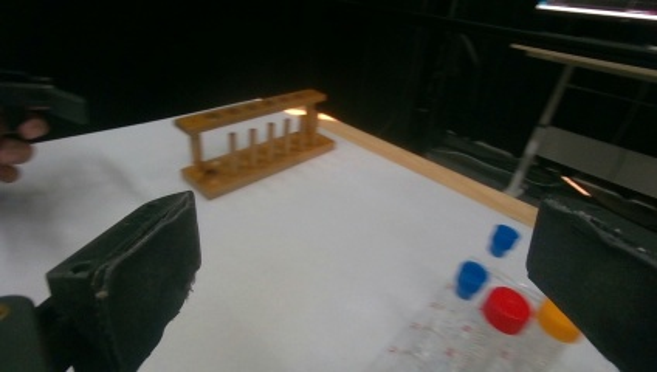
Is more or less of the wooden tube rack seen at (225,174) found on the photo's right half than on its left half? Return JSON. -> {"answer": "less"}
Would you need to subtract from the blue cap seen at (473,275)'s x-coordinate to reach the centre's x? Return JSON. -> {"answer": "yes"}
